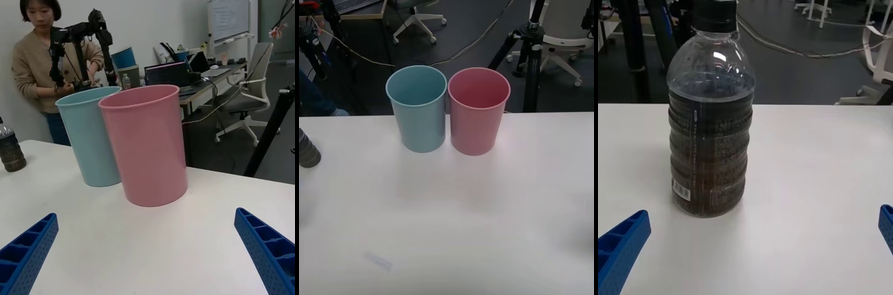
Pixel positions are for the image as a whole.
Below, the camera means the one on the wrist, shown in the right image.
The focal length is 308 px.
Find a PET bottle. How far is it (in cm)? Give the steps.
Location: (710, 121)
Edge pixels: (669, 105), (752, 105)
Size in pixels = 752 − 669 = 83 px
Physical size ≈ 6.4 cm
Depth = focal length × physical size ÷ size in pixels = 308 × 6.4 ÷ 83 = 23.7 cm
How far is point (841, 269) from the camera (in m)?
0.242
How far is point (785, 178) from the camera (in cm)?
33.9
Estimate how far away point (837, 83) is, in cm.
283.3
